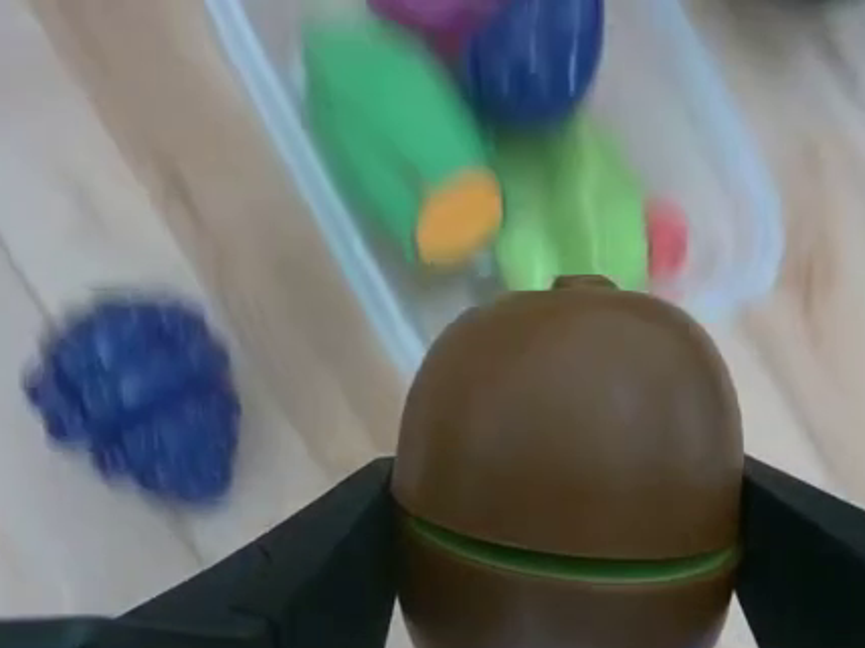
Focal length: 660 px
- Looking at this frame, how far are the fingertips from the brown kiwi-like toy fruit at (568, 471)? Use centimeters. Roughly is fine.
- 3 centimeters.
